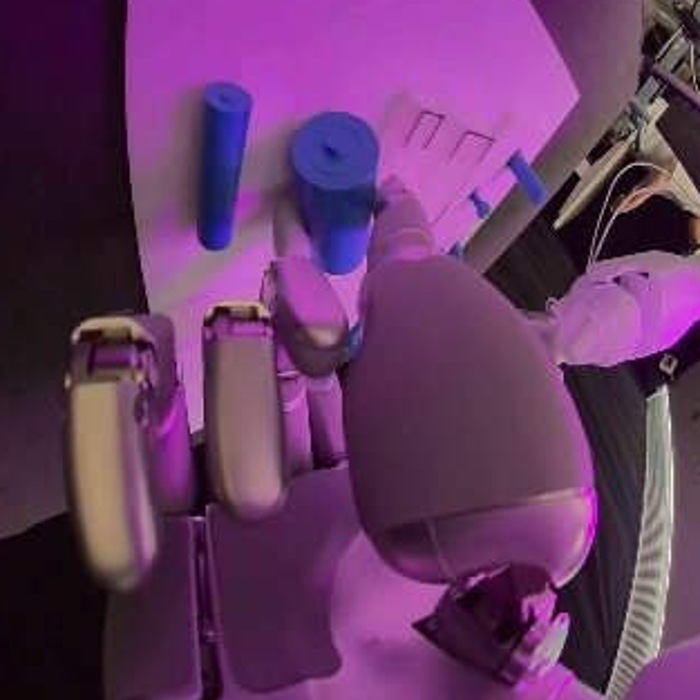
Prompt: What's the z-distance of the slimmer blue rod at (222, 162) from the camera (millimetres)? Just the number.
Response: 77

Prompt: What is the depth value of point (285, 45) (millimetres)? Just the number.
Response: 71

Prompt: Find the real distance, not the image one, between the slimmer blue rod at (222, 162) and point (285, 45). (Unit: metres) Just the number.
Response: 0.035

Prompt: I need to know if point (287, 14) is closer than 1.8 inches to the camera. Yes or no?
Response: no

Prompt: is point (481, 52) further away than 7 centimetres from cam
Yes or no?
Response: yes

